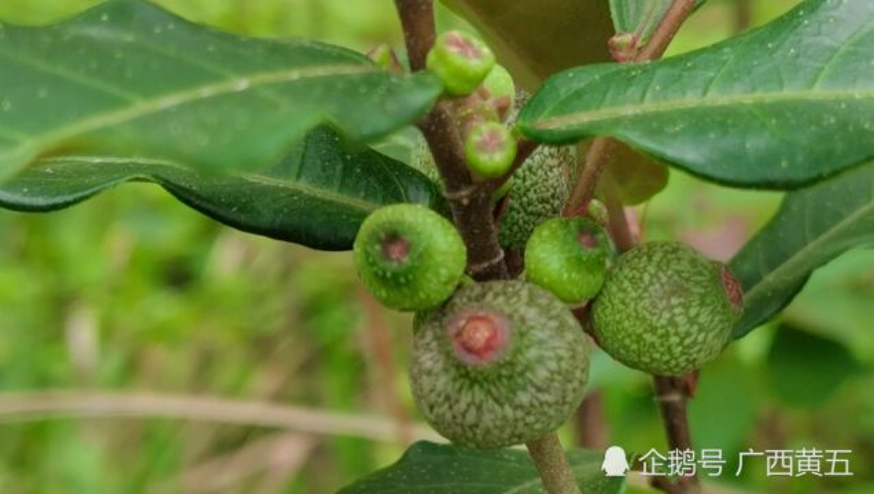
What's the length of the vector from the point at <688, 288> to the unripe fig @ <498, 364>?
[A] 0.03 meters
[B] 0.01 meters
[A]
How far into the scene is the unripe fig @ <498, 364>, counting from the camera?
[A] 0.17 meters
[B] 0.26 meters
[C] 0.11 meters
[A]
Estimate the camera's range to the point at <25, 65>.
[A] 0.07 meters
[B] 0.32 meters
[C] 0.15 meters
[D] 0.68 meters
[C]
